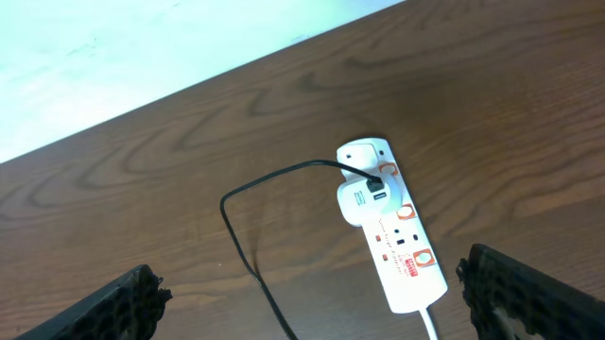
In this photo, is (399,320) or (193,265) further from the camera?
(193,265)

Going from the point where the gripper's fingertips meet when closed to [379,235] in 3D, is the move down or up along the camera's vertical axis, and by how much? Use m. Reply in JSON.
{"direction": "down", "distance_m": 0.043}

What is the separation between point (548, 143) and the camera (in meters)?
0.359

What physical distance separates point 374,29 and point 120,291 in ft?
1.603

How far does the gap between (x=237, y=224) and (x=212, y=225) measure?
40 mm

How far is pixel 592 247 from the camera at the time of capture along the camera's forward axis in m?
0.319

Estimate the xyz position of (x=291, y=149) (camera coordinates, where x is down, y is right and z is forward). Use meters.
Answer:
(-0.027, -0.011, 0.443)

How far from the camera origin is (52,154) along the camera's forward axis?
562 mm

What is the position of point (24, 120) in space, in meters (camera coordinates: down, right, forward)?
(-0.080, -0.457, 0.504)

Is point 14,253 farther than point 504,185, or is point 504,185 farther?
point 14,253

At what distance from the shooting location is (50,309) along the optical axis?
465mm

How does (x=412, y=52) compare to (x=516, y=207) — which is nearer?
(x=516, y=207)

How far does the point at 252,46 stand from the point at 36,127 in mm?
401

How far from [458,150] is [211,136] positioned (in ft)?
1.164

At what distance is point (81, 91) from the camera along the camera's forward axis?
1.564 feet

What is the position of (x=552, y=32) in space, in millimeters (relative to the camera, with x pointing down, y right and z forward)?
(-178, 331, 397)

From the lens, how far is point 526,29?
40.7 centimetres

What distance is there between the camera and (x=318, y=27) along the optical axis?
47.9 cm

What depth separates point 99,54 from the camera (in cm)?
42.5

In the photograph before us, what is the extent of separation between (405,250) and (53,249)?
545mm

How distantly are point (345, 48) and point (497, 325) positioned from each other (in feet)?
1.483

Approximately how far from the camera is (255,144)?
0.460m

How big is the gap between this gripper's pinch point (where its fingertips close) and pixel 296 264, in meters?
0.309

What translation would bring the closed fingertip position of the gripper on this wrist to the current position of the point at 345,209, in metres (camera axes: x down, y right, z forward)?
(0.011, 0.051, 0.247)

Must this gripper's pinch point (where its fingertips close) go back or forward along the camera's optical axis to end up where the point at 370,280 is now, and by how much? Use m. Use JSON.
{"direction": "forward", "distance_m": 0.269}

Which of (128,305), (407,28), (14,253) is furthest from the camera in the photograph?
(14,253)

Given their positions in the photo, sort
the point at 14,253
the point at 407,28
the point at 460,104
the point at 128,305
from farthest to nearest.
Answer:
the point at 14,253 > the point at 407,28 > the point at 460,104 > the point at 128,305
